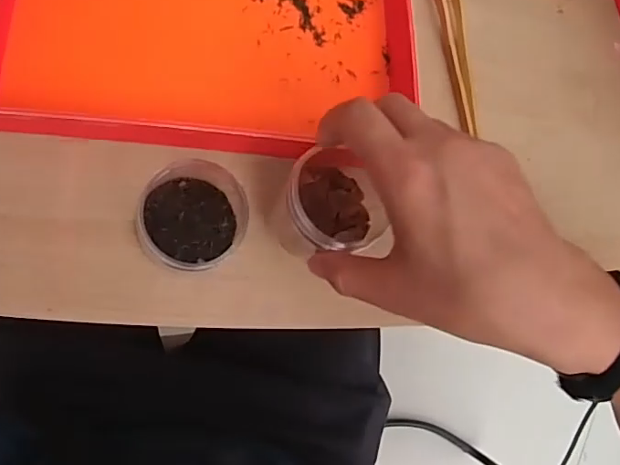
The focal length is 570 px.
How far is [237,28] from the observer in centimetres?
38.1

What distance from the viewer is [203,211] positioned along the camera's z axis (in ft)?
1.144

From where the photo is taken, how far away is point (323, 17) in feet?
1.328

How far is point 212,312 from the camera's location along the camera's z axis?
36.3cm

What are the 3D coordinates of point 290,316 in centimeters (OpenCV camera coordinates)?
(-1.2, 5.6, 38.0)

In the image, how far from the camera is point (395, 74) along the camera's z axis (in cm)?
41.1

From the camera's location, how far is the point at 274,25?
1.282 feet

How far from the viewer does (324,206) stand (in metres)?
0.353

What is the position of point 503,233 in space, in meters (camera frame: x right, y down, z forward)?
(0.088, 0.001, 0.244)

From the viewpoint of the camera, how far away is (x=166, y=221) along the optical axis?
0.345m

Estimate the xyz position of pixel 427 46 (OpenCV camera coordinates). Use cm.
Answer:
(10.3, -14.8, 44.3)

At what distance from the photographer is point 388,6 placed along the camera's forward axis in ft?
1.366
